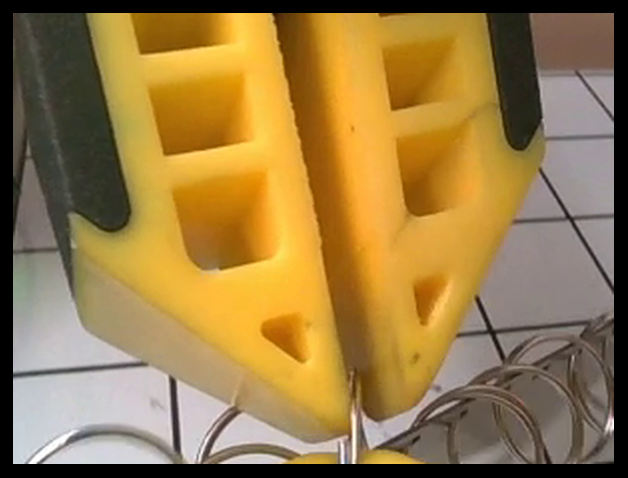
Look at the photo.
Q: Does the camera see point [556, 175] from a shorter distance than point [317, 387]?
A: No.
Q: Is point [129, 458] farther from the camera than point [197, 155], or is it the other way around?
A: Point [129, 458] is farther.
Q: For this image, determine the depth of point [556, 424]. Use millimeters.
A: Roughly 455 mm from the viewpoint.
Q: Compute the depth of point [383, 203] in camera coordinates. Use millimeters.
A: About 92 mm.
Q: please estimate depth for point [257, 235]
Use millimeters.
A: 93 mm, roughly.
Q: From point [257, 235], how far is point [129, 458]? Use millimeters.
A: I'd say 355 mm.
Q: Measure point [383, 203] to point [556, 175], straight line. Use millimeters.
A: approx 572 mm
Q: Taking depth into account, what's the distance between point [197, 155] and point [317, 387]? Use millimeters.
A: Roughly 29 mm.
